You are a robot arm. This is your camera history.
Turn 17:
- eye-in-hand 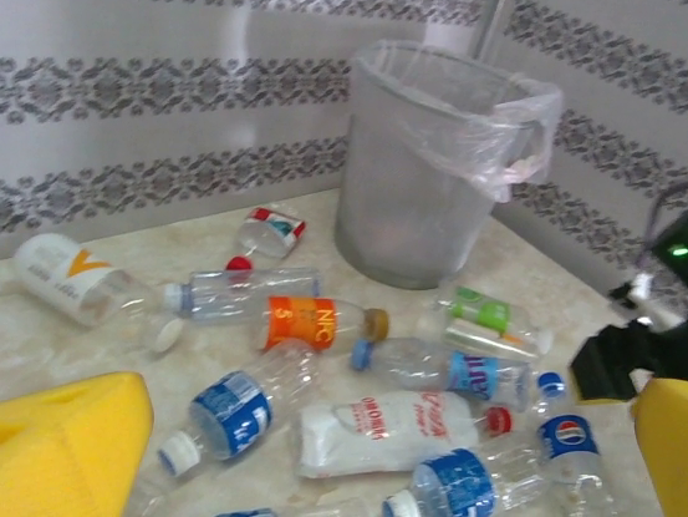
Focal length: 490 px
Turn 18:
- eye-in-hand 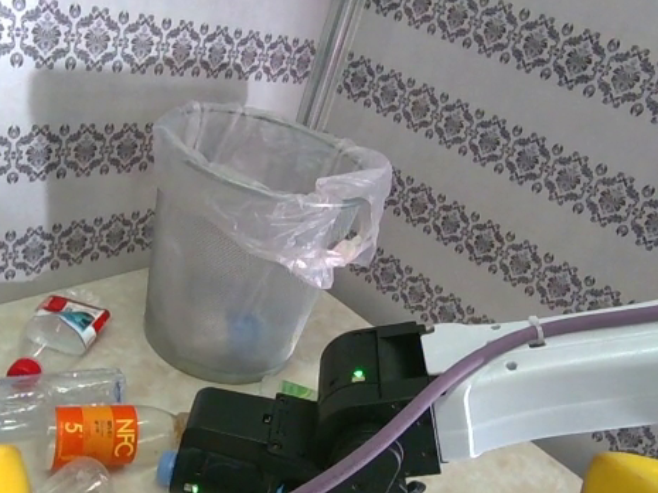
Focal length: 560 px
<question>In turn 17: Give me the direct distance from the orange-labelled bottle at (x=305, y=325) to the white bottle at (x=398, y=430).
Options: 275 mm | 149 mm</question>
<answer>149 mm</answer>
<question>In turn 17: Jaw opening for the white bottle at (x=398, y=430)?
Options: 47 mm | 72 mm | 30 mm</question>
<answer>72 mm</answer>
